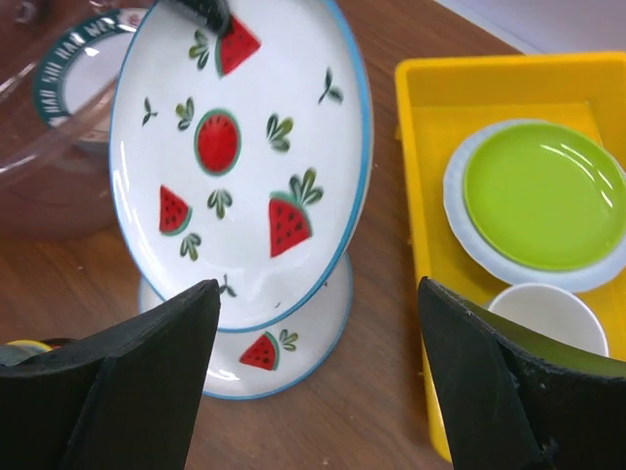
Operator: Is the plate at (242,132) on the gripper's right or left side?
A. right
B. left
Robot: B
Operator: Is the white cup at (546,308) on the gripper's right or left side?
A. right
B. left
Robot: A
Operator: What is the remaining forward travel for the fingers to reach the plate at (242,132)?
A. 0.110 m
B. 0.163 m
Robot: A
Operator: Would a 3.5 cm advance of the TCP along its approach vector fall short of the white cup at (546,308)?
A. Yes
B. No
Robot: A
